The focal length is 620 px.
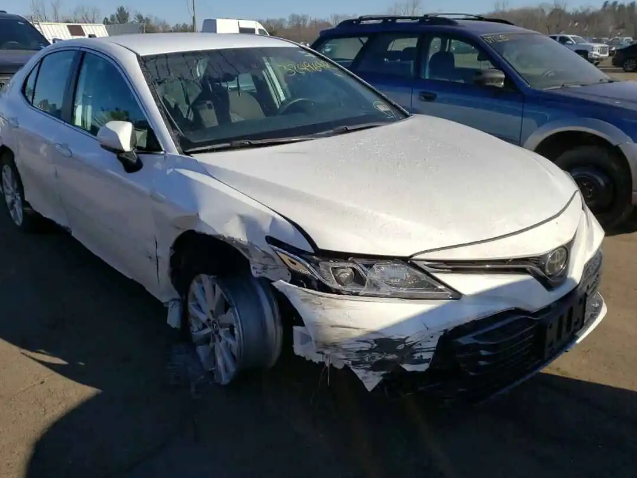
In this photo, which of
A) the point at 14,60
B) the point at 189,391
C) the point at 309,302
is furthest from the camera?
the point at 14,60

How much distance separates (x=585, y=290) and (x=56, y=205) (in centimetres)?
345

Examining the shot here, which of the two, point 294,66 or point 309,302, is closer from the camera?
point 309,302

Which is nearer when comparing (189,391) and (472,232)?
(472,232)

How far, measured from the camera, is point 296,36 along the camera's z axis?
43.4 metres

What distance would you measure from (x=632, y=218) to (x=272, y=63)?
3737 millimetres

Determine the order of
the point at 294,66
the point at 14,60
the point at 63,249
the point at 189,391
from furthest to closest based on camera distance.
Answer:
the point at 14,60 > the point at 63,249 > the point at 294,66 > the point at 189,391

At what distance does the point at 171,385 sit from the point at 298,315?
3.28 ft

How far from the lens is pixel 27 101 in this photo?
478cm

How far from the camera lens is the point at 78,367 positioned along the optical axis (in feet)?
10.9

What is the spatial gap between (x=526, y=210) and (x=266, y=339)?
126 cm

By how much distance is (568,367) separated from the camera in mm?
3222

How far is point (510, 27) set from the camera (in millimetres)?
6572

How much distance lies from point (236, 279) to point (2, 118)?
11.1ft

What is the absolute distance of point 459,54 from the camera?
6156 millimetres

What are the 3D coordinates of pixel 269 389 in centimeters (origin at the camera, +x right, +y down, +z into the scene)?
(-24, 74, 305)

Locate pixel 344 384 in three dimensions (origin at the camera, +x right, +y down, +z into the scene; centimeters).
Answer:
(13, 72, 307)

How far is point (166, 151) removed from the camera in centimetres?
308

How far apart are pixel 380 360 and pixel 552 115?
3.77m

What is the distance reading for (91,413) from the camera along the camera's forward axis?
9.57 feet

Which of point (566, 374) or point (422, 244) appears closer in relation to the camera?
point (422, 244)

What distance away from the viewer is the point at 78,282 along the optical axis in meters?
4.40

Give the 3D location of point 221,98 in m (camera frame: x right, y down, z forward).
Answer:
(-0.54, -0.78, 3.48)
